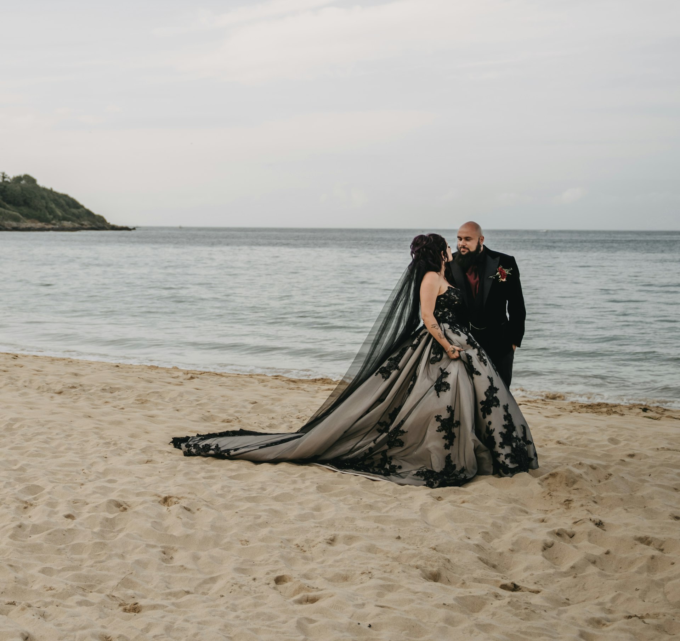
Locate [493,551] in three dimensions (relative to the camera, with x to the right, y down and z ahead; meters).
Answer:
(0.92, 1.39, 3.69)

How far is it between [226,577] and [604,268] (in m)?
36.9

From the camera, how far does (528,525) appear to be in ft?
13.1

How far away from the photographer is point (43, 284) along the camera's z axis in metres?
23.3

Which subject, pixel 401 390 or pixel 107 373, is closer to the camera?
pixel 401 390

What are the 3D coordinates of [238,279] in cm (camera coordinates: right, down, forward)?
(-468, -189, 2831)

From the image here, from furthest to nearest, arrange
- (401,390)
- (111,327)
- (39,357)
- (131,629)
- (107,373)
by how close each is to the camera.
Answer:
1. (111,327)
2. (39,357)
3. (107,373)
4. (401,390)
5. (131,629)

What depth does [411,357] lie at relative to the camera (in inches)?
199

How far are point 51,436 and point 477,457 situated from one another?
386cm

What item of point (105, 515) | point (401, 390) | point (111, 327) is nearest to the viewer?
point (105, 515)

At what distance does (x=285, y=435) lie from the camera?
549 cm

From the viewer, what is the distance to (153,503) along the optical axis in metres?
4.21

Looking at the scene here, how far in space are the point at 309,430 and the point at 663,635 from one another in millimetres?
3068

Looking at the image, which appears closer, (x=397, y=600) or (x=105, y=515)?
(x=397, y=600)

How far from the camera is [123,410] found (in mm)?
7023

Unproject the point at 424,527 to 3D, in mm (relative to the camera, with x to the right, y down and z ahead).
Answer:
(547, 1332, 3953)

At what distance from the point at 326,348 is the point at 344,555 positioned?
30.0 feet

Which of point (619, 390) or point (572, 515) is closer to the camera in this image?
point (572, 515)

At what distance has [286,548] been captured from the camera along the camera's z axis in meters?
3.64

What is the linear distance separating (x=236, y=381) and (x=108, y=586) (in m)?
5.99

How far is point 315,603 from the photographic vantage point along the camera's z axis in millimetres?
3031

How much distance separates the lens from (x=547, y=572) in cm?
344

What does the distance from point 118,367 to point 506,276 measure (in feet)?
22.4
